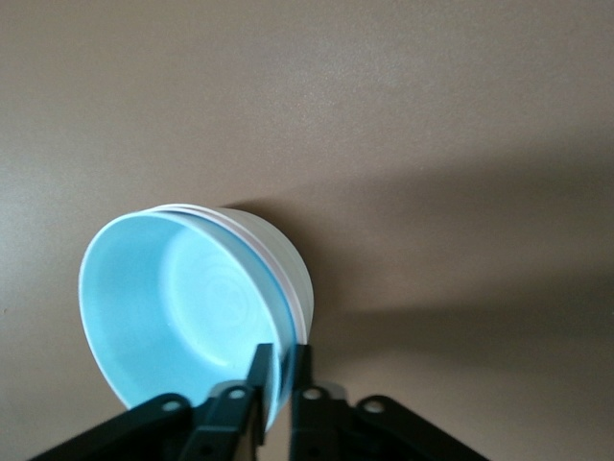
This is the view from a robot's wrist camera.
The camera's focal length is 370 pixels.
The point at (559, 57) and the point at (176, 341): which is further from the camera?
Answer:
The point at (176, 341)
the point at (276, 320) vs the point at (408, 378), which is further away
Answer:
The point at (408, 378)
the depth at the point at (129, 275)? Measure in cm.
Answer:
19.9 cm
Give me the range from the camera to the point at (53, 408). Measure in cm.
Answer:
31.2 cm
